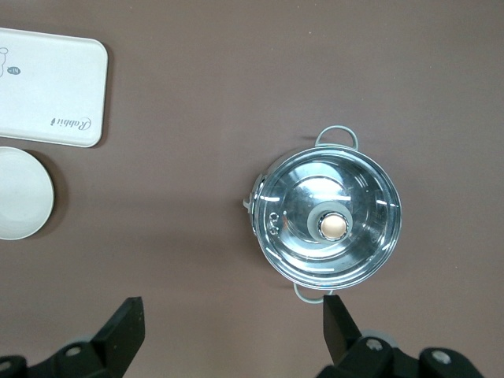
How far ahead of your fingertips is the steel pot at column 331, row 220, counting only the way the gripper faces? Reply in plain English.
The steel pot is 28.2 cm ahead.
What lateral offset separates the steel pot from the gripper's fingertips? Reply in plain English.
Estimate: 12.7 cm right.
